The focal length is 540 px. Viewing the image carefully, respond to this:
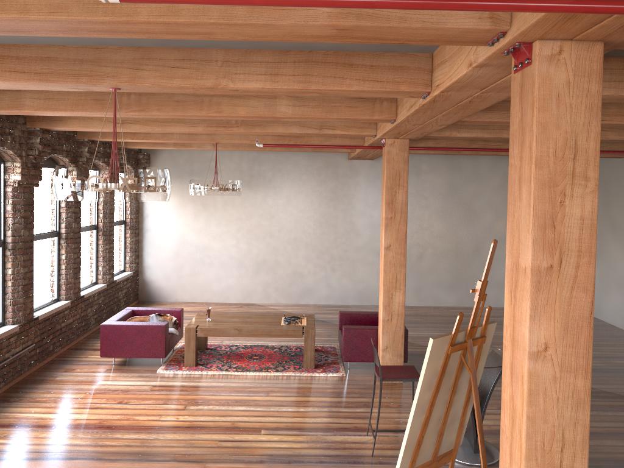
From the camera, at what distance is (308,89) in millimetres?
3816

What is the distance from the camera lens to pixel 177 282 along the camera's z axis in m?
11.4

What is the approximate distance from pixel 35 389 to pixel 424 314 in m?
7.04

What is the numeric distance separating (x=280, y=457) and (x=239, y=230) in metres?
6.90

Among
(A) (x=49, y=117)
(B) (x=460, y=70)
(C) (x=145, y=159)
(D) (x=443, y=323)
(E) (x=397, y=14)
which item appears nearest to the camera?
(E) (x=397, y=14)

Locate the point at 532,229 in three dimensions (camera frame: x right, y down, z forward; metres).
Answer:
(0.96, 0.09, 2.35)

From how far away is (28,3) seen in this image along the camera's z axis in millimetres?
2296

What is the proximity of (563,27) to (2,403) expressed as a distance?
256 inches

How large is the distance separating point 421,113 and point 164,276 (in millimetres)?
8307

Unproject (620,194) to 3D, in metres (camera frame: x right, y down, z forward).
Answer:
(5.71, -0.27, 10.01)

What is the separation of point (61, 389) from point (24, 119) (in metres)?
3.29

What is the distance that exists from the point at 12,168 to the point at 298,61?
4550 millimetres

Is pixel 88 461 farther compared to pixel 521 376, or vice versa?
pixel 88 461

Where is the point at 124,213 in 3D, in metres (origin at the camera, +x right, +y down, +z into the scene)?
(-3.81, 0.09, 10.95)

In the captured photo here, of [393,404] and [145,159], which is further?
[145,159]

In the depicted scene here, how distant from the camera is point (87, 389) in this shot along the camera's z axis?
641 cm

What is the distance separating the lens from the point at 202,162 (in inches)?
448

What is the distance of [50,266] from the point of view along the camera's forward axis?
7817mm

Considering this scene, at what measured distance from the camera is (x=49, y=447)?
4974 mm

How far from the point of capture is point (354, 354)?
7.16 metres

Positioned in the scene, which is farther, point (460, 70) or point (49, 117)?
point (49, 117)

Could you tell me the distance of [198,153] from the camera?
1136 centimetres

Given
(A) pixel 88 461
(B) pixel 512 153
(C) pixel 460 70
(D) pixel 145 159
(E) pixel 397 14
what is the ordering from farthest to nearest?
(D) pixel 145 159 → (A) pixel 88 461 → (C) pixel 460 70 → (B) pixel 512 153 → (E) pixel 397 14
